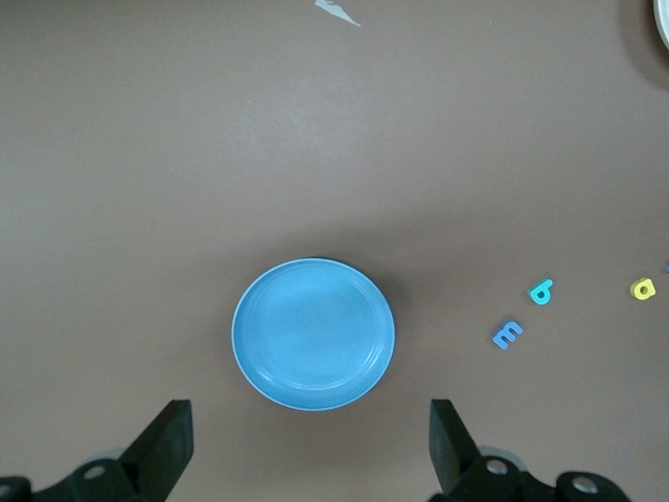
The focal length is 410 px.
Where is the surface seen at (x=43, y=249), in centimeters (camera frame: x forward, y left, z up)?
(48.5, 35.6, 0.7)

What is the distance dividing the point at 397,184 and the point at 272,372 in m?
0.282

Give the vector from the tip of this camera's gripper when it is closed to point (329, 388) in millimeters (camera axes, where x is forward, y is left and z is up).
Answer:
(356, 0, -109)

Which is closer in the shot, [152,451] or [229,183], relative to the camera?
[152,451]

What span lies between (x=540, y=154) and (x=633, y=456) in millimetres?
449

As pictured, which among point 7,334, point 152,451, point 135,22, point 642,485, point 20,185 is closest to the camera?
point 152,451

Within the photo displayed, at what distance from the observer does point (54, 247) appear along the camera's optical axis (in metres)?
0.485

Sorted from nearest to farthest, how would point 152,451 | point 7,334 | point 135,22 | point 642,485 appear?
point 152,451
point 135,22
point 7,334
point 642,485

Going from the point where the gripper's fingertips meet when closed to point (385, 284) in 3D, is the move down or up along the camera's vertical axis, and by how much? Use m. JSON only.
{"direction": "up", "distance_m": 0.026}

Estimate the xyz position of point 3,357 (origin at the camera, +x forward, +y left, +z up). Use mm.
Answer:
(511, 425, -129)

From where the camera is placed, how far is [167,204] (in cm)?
47.9

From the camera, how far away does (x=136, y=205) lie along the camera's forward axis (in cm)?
47.8

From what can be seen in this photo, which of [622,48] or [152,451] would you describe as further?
[622,48]

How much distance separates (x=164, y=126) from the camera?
461 mm

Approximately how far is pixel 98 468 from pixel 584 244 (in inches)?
21.61

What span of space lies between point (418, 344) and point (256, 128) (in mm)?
333

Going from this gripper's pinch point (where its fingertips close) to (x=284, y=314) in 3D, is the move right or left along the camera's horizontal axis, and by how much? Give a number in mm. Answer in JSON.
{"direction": "left", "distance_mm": 55}

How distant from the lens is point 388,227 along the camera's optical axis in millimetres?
492

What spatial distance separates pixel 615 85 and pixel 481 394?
412mm

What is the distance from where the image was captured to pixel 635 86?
46.6 centimetres

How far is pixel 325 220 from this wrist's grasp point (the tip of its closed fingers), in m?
0.340

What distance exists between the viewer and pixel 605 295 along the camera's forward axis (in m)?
0.517

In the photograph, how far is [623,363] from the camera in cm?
53.7

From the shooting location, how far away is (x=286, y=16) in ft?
1.448

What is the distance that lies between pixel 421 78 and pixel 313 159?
15.3 cm

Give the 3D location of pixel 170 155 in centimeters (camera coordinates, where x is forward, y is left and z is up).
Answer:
(46.8, 19.3, 11.6)

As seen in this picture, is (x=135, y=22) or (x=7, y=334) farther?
(x=7, y=334)
